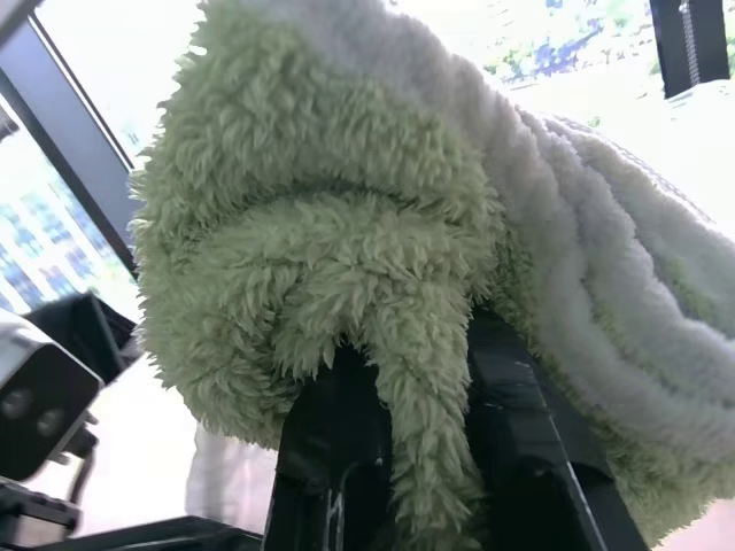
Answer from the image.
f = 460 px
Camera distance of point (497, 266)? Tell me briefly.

About 7.7 cm from the camera.

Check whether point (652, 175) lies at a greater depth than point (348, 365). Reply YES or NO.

YES.

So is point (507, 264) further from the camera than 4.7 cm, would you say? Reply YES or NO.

YES.

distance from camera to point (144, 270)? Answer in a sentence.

Point (144, 270) sits about 7.7 cm away.

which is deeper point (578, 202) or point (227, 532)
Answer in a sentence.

Point (227, 532) is the more distant one.

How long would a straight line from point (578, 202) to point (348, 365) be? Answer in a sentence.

It's about 4.7 cm.

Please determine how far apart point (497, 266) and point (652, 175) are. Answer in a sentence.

The distance is about 3.9 cm.

